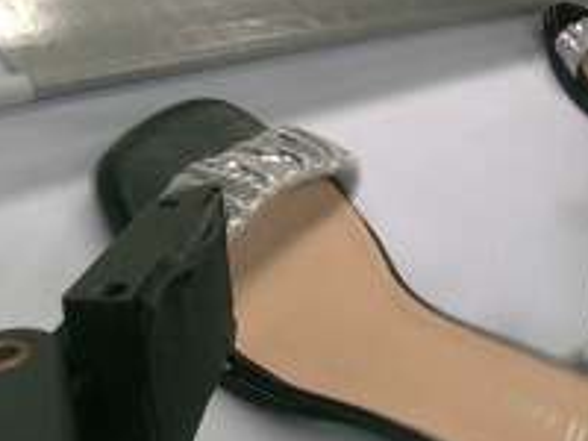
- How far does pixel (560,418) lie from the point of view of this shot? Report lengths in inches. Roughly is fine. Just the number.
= 7
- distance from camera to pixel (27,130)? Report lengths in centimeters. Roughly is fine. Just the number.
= 26
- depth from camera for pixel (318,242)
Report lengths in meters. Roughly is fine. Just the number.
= 0.23
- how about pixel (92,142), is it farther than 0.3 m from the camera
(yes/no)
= No.
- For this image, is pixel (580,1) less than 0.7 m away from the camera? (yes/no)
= Yes.
